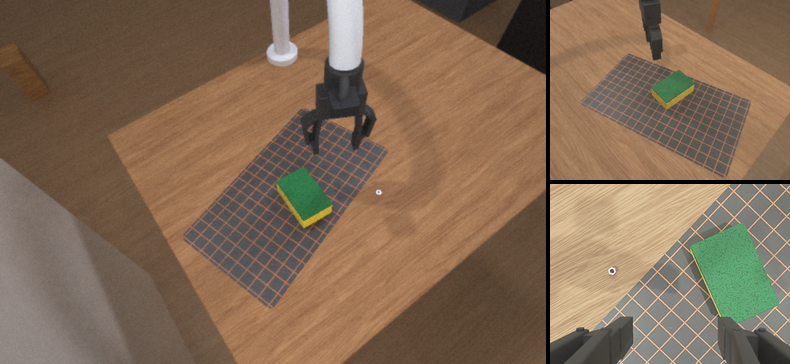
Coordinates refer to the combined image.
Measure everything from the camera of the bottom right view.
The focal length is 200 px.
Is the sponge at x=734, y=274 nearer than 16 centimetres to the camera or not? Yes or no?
No
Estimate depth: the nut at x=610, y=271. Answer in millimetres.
297
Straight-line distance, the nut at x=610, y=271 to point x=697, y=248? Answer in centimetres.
13.0
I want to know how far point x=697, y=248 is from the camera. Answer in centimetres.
24.6
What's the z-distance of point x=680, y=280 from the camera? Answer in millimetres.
290
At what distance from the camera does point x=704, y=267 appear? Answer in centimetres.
24.7
